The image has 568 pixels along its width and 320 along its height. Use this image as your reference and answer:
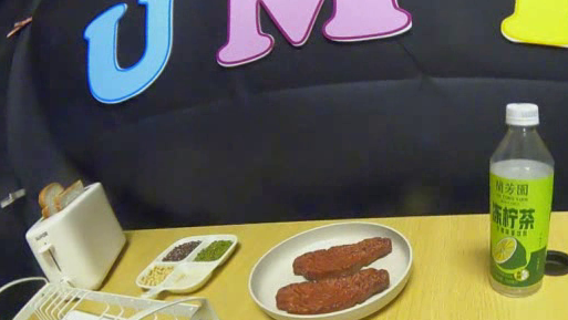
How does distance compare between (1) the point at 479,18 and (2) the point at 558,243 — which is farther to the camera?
(1) the point at 479,18

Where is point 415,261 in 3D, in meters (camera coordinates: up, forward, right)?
(-0.139, 0.395, 0.155)

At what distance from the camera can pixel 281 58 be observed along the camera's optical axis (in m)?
0.64

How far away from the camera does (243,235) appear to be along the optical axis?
61.5 centimetres

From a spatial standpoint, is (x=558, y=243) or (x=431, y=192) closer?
(x=558, y=243)

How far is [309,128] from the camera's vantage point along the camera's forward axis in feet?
2.14

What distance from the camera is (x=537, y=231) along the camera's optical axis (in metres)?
0.26

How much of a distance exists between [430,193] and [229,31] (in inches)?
20.62

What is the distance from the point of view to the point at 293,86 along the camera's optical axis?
0.64m

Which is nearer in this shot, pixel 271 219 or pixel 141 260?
pixel 141 260

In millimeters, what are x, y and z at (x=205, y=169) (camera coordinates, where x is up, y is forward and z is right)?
(-15, 748, -165)

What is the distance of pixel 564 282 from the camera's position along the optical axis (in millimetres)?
267

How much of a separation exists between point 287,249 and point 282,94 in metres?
0.32

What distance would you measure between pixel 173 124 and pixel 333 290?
0.54 metres

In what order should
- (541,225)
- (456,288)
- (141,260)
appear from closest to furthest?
1. (541,225)
2. (456,288)
3. (141,260)

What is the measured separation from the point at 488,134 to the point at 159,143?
2.157ft

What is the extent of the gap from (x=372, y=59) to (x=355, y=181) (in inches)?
9.80

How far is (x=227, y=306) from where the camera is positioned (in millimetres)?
419

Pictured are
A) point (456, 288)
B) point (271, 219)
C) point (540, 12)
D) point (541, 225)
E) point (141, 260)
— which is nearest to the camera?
point (541, 225)

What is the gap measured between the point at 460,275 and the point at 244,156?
1.573ft

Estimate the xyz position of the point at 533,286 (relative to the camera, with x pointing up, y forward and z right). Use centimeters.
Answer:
(-13.8, 27.0, 23.8)

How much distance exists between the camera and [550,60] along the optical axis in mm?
482

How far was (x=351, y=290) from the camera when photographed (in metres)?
0.35
